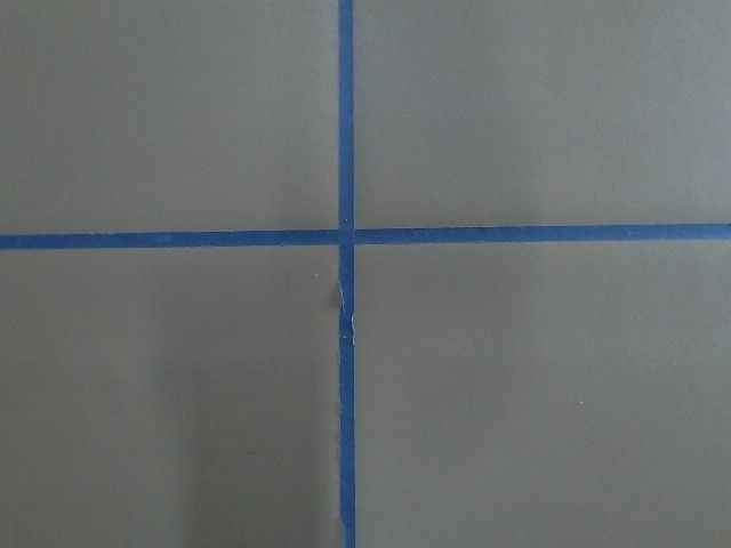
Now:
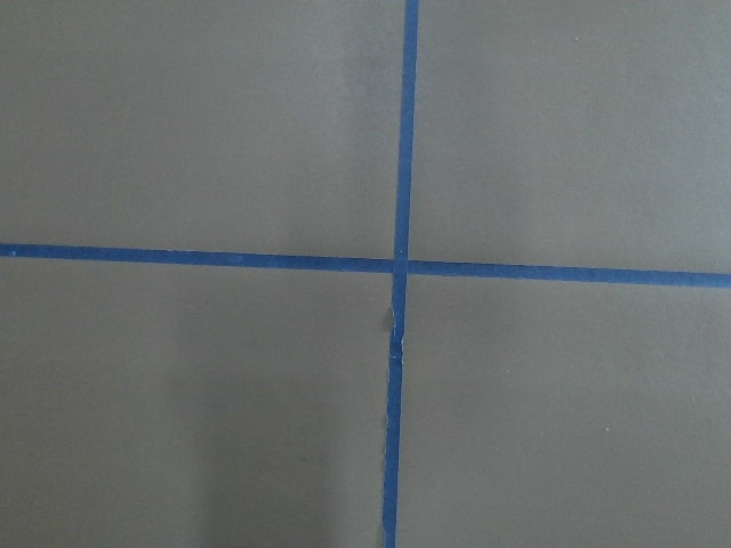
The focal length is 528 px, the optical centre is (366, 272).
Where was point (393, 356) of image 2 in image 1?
[343, 336]
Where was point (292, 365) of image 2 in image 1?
[234, 352]
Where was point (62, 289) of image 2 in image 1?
out of view
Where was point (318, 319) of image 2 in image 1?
[258, 300]
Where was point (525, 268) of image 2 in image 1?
[485, 231]
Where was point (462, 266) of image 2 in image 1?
[414, 232]
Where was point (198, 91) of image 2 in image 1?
[110, 53]
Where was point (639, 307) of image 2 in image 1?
[612, 267]
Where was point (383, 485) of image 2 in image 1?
[339, 476]
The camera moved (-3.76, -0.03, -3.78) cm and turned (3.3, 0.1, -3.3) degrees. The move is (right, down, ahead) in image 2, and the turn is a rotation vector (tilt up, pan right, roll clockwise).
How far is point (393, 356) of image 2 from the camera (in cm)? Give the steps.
Same point in image 1: (343, 336)
Lens distortion: small
With the camera's turn undone = (343, 336) rotated by (-3.3, -0.1, 3.3) degrees = (337, 366)
Parallax in x = 337 - 393 = -56 px
Pixels from centre = 337 - 366 = -29 px
Depth = (focal length * move right - pixels from centre * move ahead) / parallax = (528 * (-3.76) - (-29) * (-3.78)) / (-56) = (-1985.28 - 109.62) / (-56) = -2094.9 / (-56) = 37.4 cm
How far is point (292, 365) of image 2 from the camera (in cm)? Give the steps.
Same point in image 1: (234, 352)
Lens distortion: small
With the camera's turn undone = (234, 352) rotated by (-3.3, -0.1, 3.3) degrees = (226, 376)
Parallax in x = 226 - 292 = -66 px
Pixels from centre = 226 - 366 = -140 px
Depth = (focal length * move right - pixels from centre * move ahead) / parallax = (528 * (-3.76) - (-140) * (-3.78)) / (-66) = (-1985.28 - 529.2) / (-66) = -2514.48 / (-66) = 38.1 cm
